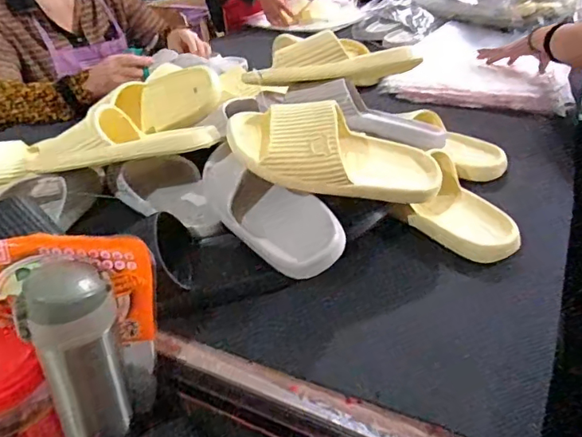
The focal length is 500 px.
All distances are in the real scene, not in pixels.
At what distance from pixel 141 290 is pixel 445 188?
1.227 ft

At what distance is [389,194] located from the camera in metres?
0.554

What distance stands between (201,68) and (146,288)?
384 millimetres

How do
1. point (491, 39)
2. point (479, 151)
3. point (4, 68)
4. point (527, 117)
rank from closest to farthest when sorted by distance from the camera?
point (479, 151) < point (527, 117) < point (4, 68) < point (491, 39)

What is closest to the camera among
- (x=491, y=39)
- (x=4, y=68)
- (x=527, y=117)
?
(x=527, y=117)

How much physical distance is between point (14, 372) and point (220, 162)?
0.979 ft

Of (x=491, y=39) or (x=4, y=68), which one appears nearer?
(x=4, y=68)

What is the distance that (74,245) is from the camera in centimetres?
47.1

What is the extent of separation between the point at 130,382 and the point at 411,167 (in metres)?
0.368

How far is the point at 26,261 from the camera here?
48.4 cm

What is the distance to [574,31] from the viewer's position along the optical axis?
85.8 cm

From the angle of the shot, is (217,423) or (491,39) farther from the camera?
(491,39)

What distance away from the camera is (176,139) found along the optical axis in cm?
66.3

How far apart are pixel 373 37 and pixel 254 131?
785mm

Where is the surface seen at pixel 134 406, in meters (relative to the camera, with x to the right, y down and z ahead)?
(-0.146, 0.175, 0.522)

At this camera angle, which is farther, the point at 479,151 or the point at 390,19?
the point at 390,19

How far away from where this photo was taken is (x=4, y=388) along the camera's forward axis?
50.5 centimetres

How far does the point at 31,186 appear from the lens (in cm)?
75.7

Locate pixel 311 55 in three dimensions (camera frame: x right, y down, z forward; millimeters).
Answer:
(27, -206, 617)

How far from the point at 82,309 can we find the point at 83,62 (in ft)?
3.048

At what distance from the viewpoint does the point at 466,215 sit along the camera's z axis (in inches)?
23.60

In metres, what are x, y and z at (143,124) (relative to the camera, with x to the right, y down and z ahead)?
(-0.228, -0.149, 0.801)

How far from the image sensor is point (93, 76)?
0.966m
